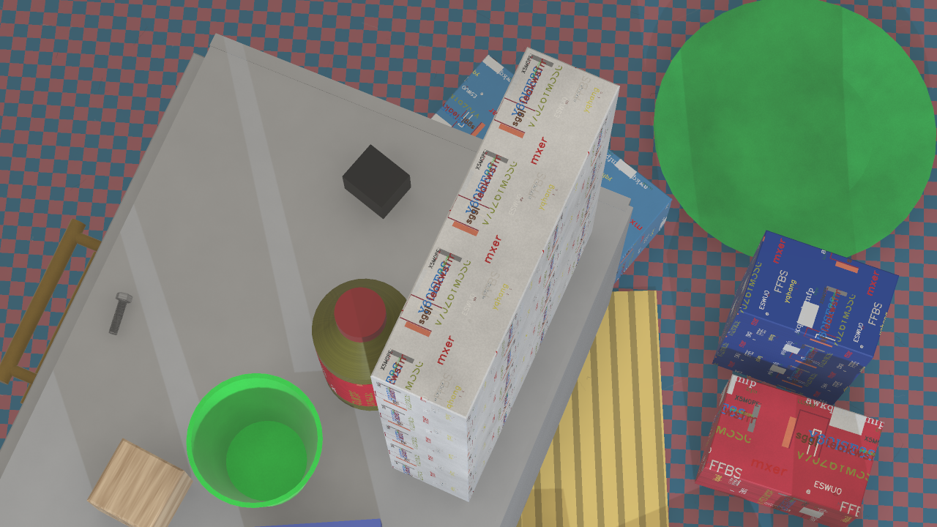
What's the 3D distance the bolt located at (119, 311) to the box located at (495, 274)? Round it. Answer: 0.4 metres
Compare the box located at (495, 274) with the point at (188, 361): which one is closer to the camera? Answer: The box located at (495, 274)
Estimate the distance that separates the point at (699, 314) and the block located at (376, 181). Round it. Answer: 0.4 metres
